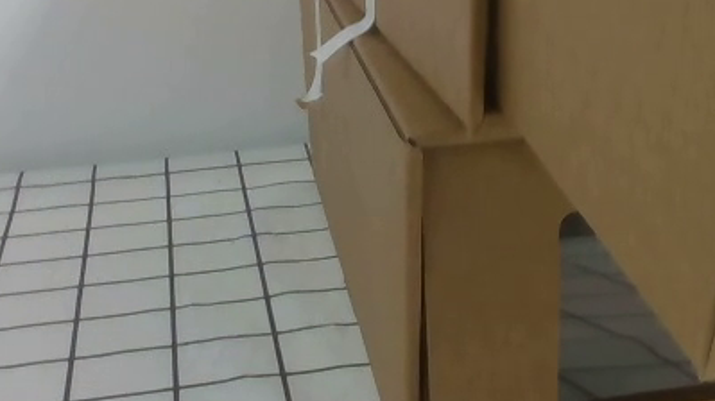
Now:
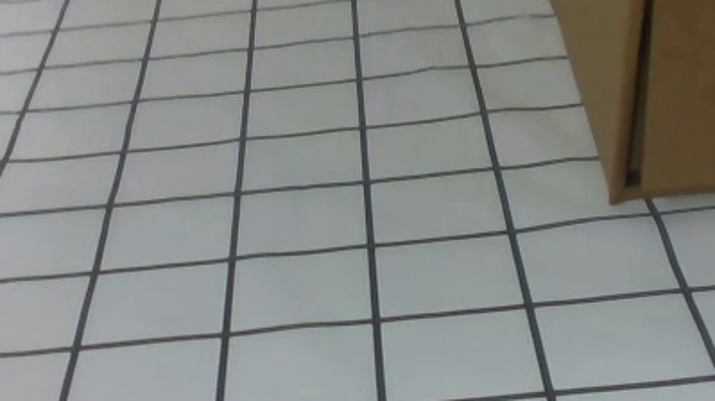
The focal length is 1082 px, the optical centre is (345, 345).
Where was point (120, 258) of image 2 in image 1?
out of view
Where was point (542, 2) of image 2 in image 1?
[346, 311]
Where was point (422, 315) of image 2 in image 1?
out of view
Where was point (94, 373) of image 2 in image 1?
out of view
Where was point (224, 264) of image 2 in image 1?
out of view
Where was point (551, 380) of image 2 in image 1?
out of view
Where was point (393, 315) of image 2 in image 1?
out of view
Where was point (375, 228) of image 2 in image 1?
out of view
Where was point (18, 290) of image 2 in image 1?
out of view
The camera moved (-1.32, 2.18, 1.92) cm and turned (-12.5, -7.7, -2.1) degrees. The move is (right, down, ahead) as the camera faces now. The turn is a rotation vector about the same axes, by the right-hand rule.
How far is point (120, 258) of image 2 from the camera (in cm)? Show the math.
Same point in image 1: out of view, so can't triangulate
Depth: about 33.7 cm
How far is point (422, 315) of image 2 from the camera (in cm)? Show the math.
Same point in image 1: out of view, so can't triangulate
Depth: about 30.5 cm
